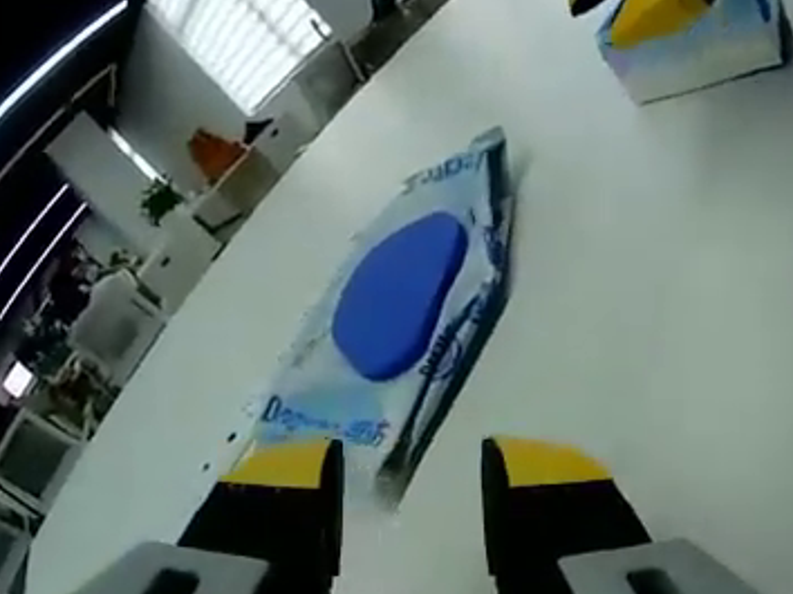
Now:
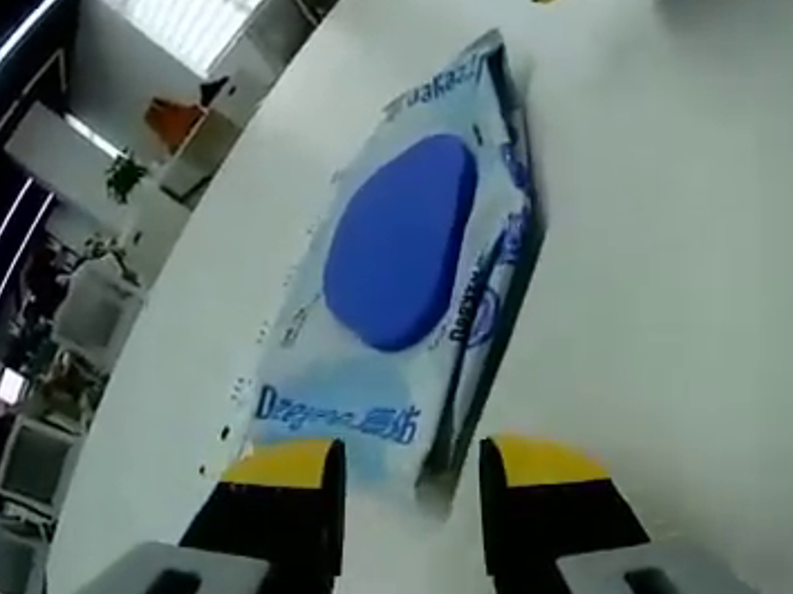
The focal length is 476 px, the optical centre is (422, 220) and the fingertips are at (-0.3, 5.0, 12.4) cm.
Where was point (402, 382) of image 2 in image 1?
[379, 402]
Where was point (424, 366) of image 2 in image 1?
[399, 392]
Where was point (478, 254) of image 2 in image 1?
[454, 311]
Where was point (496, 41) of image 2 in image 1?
[498, 137]
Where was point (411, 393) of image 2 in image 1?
[384, 411]
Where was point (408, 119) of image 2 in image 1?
[420, 195]
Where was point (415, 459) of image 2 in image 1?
[379, 458]
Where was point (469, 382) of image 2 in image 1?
[430, 406]
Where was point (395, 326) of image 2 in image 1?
[383, 360]
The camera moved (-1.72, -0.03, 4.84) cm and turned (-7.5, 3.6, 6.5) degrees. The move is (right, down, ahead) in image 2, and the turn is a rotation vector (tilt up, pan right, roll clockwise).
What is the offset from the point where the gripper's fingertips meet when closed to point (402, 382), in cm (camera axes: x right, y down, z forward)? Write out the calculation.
In image 1: (379, 402)
Lens distortion: too large to triangulate
Estimated depth ~ 17.0 cm
Right of the camera ~ -0.8 cm
Down from the camera ~ 6.0 cm
Offset = (right, down, depth) - fingertips = (-0.8, 6.0, 17.0) - (-0.3, 5.0, 12.4) = (-0.5, 1.0, 4.6) cm
Between the fingers? no
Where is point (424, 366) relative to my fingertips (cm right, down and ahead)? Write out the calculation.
In image 1: (399, 392)
Lens distortion: small
Corrected for the turn = (399, 392) rotated by (7.5, -3.6, -6.5) degrees = (386, 328)
Shift in x = 386 - 424 = -38 px
Pixels from centre = 386 - 422 = -36 px
Depth = (focal length * move right - pixels from centre * move ahead) / shift = (476 * (-1.72) - (-36) * 4.84) / (-38) = (-818.72 - (-174.24)) / (-38) = -644.48 / (-38) = 17.0 cm
Right of the camera ~ 0.1 cm
Down from the camera ~ 5.4 cm
Offset = (right, down, depth) - fingertips = (0.1, 5.4, 17.0) - (-0.3, 5.0, 12.4) = (0.4, 0.4, 4.6) cm
Between the fingers? no
